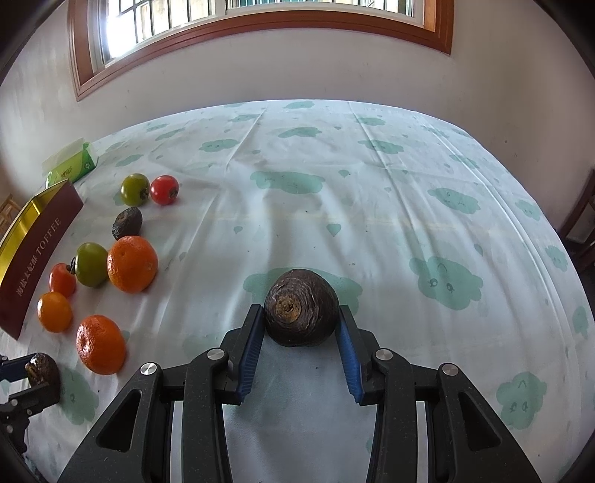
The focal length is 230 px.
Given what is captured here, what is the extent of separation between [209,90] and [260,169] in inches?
25.40

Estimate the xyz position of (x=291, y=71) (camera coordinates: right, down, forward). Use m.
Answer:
(-0.022, -0.567, 0.557)

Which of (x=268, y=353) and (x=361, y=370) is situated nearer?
(x=361, y=370)

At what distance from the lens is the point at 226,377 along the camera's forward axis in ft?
0.229

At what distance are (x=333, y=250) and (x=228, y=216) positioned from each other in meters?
0.093

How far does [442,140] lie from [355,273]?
0.366 m

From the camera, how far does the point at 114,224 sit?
162 millimetres

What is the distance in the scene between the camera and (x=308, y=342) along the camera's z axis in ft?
0.347

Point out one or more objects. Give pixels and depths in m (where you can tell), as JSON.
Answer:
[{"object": "green tissue pack", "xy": [73, 167]}, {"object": "cloud-print cloth", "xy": [372, 223], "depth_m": 0.179}]

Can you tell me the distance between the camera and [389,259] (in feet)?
0.507

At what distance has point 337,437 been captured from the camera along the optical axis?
0.084m

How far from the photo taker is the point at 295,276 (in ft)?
0.374

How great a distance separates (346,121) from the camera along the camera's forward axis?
1.147 feet

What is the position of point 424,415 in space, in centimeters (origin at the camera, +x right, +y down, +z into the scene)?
(7.0, 9.1, 8.8)

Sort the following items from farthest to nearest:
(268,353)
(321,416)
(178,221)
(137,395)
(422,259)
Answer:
(178,221) → (422,259) → (268,353) → (321,416) → (137,395)

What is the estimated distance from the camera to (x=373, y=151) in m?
0.268

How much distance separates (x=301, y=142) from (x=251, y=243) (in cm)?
18.5

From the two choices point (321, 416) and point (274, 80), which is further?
point (274, 80)
